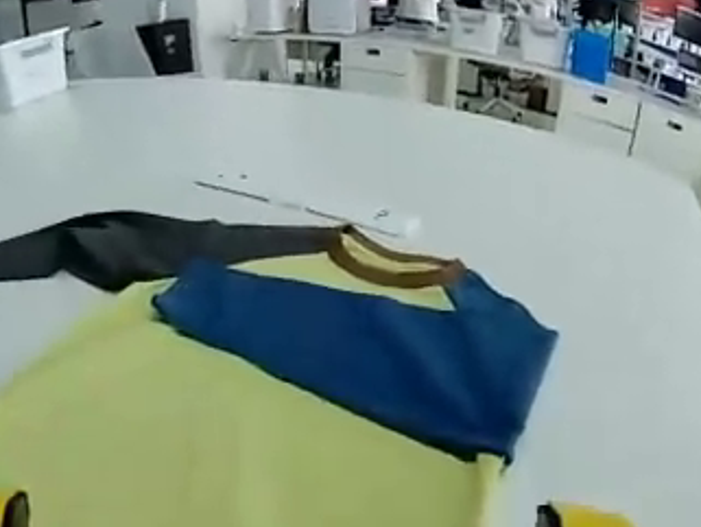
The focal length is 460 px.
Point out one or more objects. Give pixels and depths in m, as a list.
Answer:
- garment (239,471): 0.242 m
- blue sleeve (354,350): 0.331 m
- collar (372,252): 0.448 m
- thin white strip (302,200): 0.547 m

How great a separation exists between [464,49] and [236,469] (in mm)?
2267

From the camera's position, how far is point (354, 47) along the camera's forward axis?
2.217 m

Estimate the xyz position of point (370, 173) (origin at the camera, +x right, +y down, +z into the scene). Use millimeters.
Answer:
(29, -123, 629)

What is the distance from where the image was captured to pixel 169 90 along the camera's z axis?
110.1cm

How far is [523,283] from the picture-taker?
1.409 feet

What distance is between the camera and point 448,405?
290 millimetres

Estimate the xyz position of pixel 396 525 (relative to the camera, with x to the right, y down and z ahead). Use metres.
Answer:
(0.030, 0.142, 0.222)

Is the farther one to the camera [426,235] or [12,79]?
[12,79]

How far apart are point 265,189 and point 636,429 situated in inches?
19.11

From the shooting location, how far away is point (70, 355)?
30.1cm

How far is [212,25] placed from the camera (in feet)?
8.186

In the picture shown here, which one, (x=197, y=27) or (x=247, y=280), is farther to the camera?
(x=197, y=27)

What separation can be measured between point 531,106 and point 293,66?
98.48 inches

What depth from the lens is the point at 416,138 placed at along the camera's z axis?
2.548 ft

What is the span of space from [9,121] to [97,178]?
2.393 ft

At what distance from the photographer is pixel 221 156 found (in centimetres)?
67.0
